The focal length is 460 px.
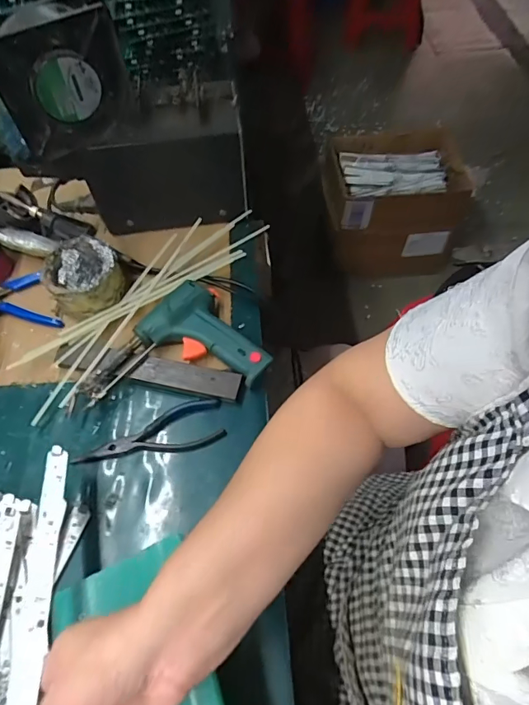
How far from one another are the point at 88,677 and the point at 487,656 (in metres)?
0.214

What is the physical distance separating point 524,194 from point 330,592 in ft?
4.763

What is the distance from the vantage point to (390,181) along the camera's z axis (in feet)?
4.165

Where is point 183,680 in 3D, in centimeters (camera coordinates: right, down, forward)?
(-4.8, 19.3, 27.2)

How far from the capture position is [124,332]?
535 millimetres

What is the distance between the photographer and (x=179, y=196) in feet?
1.861

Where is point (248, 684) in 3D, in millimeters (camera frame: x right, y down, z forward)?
(-13, 268, 372)

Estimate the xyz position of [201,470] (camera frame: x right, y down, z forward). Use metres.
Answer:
(-0.062, 0.117, 0.458)

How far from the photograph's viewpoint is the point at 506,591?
8.05 inches

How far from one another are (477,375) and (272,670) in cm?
29.3

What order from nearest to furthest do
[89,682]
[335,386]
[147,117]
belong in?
[89,682]
[335,386]
[147,117]

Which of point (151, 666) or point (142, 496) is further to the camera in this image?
point (142, 496)

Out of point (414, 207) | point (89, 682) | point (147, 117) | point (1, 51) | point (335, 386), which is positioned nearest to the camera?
point (89, 682)

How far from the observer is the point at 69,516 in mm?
438

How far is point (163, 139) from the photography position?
49.6 cm

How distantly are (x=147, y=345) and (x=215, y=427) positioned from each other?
0.120 meters

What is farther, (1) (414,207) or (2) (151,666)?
(1) (414,207)

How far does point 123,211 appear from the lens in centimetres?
58.1

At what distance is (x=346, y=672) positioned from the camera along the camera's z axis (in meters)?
0.441

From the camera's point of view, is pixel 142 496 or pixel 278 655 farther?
pixel 142 496

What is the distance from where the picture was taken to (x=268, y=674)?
0.375m

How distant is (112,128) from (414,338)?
395 mm

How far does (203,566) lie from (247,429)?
198 mm
